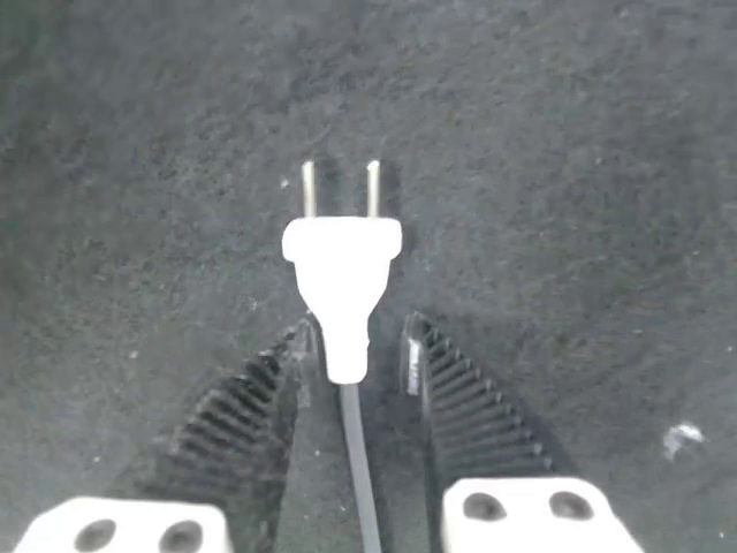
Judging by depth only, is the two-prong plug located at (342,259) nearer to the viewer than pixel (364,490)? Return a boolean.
true

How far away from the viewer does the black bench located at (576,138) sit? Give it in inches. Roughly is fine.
It's roughly 4 inches from the lens.

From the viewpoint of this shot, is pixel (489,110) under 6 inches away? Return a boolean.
true

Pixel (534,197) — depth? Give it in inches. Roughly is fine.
That's 5 inches.

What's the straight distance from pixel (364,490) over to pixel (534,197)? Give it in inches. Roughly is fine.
About 3 inches.

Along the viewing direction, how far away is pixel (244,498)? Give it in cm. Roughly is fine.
About 8 centimeters.

